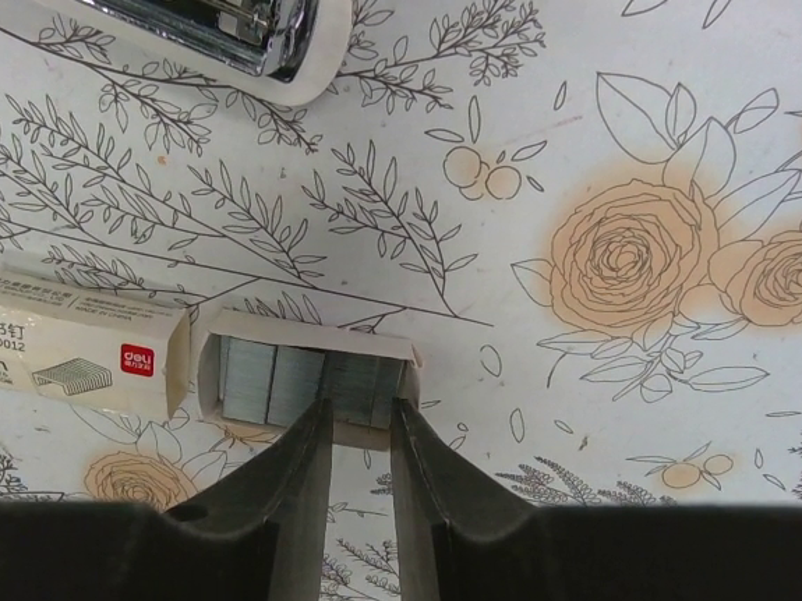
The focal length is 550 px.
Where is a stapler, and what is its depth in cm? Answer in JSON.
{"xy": [276, 49], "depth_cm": 10.3}
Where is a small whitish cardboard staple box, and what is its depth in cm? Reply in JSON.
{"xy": [73, 345], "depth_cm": 13.8}
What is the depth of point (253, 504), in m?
0.078
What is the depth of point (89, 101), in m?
0.127
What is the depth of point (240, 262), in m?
0.144
